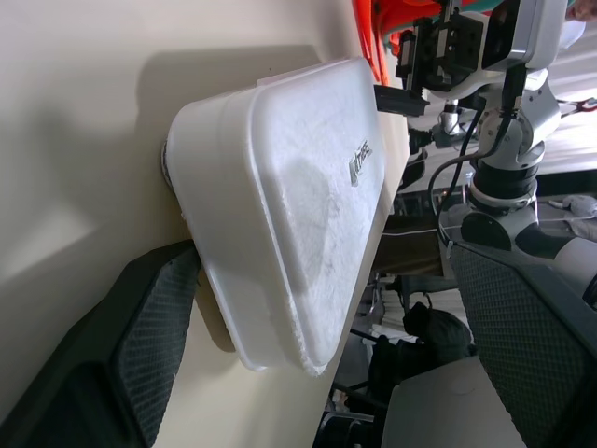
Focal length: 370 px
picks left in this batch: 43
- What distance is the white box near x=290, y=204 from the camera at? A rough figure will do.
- About 8 centimetres.
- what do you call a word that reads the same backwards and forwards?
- A palindrome
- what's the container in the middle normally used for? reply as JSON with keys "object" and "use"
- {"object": "white plastic container", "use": "storing things"}
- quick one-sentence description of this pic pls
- A wrist camera view of a white plastic box tilted on a pale table between two black gripper fingers, with another robot arm in the background.
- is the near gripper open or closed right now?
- The near gripper is open.
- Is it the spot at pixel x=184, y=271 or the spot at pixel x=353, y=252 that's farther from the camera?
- The spot at pixel x=353, y=252.
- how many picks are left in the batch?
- There are 43 picks left in the batch.
